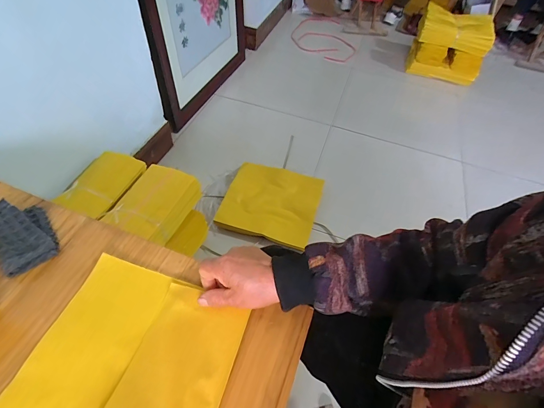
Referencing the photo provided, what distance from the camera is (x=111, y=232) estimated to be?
43.6 centimetres

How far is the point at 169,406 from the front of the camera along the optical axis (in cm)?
29.8

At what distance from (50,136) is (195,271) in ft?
2.351

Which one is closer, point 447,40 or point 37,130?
point 37,130

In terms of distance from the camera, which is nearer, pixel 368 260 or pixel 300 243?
pixel 368 260

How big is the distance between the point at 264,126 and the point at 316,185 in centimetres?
56.5

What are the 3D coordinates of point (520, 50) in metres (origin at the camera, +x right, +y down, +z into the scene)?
(1.602, -0.991, 1.935)

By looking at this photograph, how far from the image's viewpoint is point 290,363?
0.363 meters

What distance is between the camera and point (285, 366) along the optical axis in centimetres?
36.1

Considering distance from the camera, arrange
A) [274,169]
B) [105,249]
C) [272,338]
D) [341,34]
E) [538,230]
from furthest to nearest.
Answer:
[341,34]
[274,169]
[105,249]
[272,338]
[538,230]

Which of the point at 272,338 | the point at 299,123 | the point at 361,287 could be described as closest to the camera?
the point at 361,287

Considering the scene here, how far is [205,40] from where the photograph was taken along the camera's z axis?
126.7cm

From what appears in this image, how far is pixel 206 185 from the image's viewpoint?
1083 millimetres

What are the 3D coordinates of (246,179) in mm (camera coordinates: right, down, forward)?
(-90, -88, 1060)

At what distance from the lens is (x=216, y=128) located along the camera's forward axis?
4.615ft

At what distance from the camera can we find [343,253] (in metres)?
0.336

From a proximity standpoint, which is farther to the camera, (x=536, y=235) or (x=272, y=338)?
(x=272, y=338)

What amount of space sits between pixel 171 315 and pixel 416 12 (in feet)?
8.232

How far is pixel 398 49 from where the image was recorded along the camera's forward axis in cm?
179.7

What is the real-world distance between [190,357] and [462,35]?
195.2 cm

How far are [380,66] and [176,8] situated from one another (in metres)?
1.190

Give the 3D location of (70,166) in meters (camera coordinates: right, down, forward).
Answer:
(-0.599, -0.113, 0.890)

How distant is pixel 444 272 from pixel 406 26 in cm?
231.9
